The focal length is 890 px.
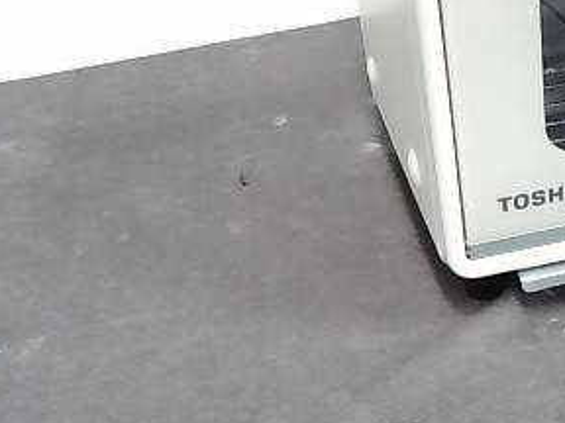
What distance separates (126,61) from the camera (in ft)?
2.413

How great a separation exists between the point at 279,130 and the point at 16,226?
0.528 feet

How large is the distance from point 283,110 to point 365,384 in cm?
29.0

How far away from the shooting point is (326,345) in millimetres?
357

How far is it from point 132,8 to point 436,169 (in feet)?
1.490

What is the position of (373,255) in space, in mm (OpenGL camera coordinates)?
(42, -20, -409)

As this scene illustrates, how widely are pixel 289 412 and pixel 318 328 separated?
5.1 centimetres

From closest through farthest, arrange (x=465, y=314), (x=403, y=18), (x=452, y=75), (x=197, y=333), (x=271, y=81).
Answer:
1. (x=452, y=75)
2. (x=403, y=18)
3. (x=465, y=314)
4. (x=197, y=333)
5. (x=271, y=81)

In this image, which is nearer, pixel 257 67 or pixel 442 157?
pixel 442 157

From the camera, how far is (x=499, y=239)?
333 millimetres

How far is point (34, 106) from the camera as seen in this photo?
67.8 centimetres

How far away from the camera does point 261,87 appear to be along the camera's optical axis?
0.632 metres

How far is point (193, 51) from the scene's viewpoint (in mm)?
726

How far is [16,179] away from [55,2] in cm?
20.1

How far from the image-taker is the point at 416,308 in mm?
366

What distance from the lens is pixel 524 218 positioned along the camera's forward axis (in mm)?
329

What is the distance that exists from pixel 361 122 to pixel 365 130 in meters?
0.014

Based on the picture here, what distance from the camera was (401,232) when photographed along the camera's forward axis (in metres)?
0.424

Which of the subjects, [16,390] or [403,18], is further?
[16,390]

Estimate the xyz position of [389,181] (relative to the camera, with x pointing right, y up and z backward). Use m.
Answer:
(0.057, 0.016, -0.473)

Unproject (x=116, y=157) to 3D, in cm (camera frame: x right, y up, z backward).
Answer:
(-10.0, 3.2, -56.7)

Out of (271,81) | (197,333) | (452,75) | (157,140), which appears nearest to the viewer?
(452,75)

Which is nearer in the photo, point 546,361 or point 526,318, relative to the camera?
point 546,361
